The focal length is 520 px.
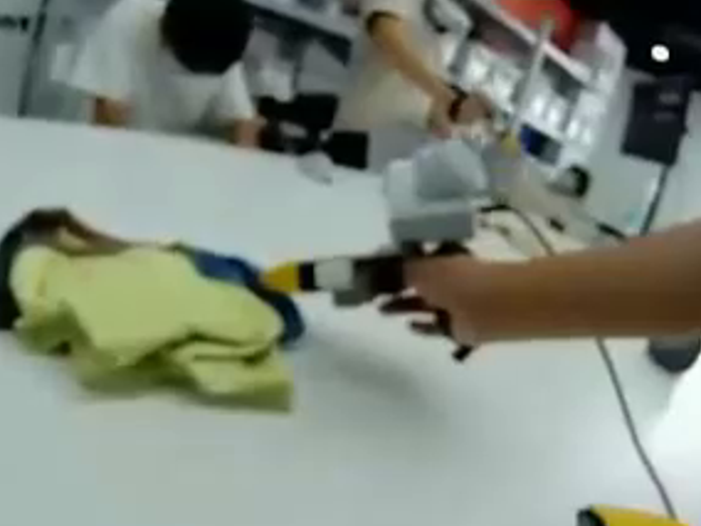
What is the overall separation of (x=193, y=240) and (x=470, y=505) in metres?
0.411

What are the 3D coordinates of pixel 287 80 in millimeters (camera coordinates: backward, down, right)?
(-2816, -1029, -330)

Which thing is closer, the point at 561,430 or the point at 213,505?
the point at 213,505

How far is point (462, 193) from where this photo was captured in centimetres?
36.2

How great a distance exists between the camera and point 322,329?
1.591 ft

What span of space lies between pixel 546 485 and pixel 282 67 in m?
2.818

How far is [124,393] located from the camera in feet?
0.986

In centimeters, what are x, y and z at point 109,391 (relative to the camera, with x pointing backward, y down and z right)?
(-29.7, 8.0, -14.9)

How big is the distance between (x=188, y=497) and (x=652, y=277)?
295mm

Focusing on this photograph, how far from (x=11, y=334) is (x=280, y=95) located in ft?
8.742

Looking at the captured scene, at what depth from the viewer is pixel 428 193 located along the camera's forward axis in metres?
0.369

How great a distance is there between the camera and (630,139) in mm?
2145

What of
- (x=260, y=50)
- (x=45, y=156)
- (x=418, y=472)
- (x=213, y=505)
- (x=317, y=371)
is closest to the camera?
(x=213, y=505)

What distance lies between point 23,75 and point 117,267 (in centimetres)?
248.5

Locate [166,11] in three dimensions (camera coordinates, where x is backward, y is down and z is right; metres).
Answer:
(-1.100, -0.612, -0.418)

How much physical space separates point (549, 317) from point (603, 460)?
22.3 cm

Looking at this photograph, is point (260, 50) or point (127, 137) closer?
point (127, 137)

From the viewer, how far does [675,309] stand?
0.279m

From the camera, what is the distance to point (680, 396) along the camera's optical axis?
69.7cm

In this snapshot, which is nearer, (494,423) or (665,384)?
(494,423)

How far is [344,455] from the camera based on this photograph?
32.5 centimetres

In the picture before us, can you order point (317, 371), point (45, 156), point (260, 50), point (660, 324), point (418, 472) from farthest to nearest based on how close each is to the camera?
point (260, 50)
point (45, 156)
point (317, 371)
point (418, 472)
point (660, 324)

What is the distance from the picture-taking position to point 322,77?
315.1 cm
